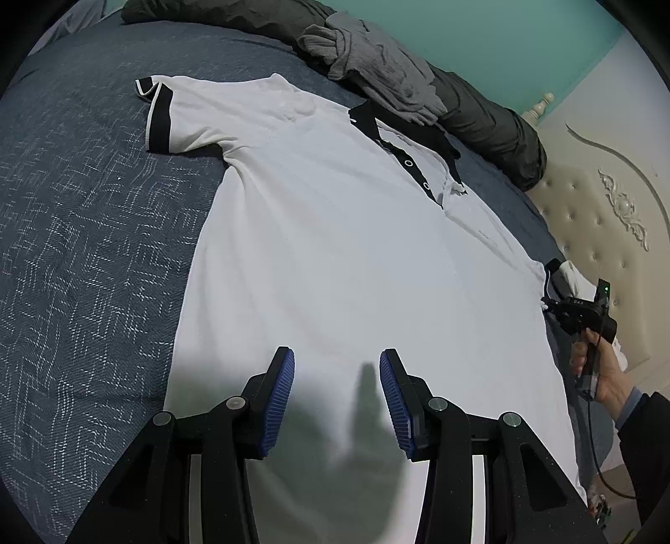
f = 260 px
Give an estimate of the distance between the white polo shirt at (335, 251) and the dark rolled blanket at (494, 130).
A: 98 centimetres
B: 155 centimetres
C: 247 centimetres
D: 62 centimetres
A
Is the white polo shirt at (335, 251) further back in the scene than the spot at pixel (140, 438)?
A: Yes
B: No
A
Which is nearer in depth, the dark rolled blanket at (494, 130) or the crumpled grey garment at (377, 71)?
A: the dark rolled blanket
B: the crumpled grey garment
B
